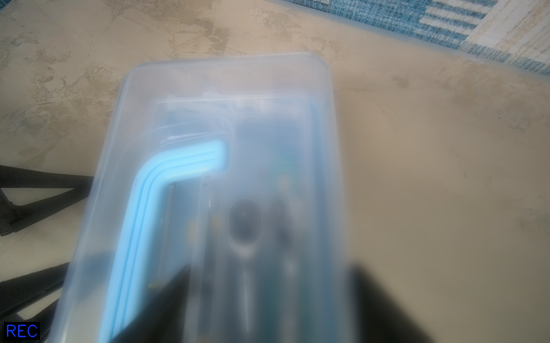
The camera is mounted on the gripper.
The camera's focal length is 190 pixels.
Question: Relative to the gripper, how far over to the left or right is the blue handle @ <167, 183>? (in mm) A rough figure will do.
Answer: 61 to the left

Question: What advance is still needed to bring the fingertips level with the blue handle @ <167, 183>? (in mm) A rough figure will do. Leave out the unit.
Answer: 39

